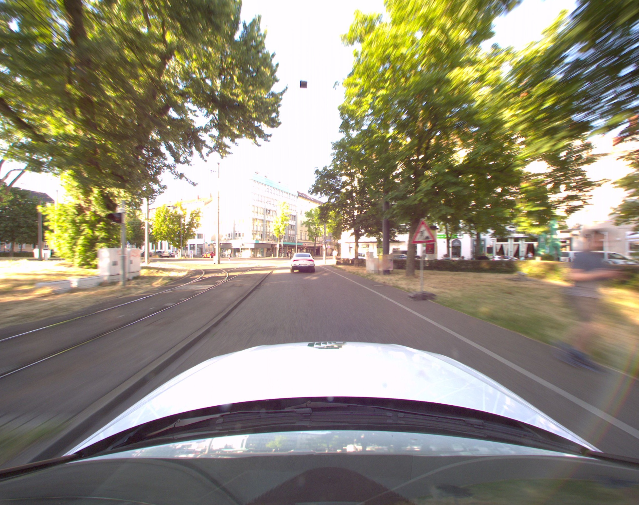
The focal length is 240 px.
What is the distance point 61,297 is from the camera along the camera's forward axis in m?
6.83

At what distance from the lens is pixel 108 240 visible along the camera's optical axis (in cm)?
1295

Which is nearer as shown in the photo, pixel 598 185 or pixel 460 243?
pixel 598 185

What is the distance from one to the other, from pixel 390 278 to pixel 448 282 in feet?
9.20

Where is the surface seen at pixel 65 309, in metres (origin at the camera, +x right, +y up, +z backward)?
(-6.43, -1.43, -5.94)

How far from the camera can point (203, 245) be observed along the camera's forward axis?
62.5 meters

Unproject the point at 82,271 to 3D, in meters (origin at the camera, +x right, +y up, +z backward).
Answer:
(-10.65, -0.90, -10.54)

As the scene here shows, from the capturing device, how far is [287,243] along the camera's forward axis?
64.2 m

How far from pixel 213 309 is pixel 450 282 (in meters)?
8.90

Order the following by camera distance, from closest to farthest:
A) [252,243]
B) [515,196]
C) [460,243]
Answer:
[515,196]
[460,243]
[252,243]

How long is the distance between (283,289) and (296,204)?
2549 inches

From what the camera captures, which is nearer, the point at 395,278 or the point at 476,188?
the point at 395,278

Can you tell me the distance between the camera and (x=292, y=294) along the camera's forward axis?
8.67 m

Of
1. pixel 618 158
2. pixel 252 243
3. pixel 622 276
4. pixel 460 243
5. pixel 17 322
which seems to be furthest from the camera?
pixel 252 243

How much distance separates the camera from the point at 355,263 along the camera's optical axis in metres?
20.7

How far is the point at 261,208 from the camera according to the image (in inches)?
2315

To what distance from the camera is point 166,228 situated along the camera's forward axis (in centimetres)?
4526

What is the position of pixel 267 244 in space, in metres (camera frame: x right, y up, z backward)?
(-13.67, 1.53, -57.51)

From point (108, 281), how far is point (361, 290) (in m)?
10.0

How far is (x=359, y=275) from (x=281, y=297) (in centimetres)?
816

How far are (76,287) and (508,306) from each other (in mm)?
13103

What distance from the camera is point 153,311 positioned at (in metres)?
6.00

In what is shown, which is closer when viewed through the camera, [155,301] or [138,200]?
[155,301]
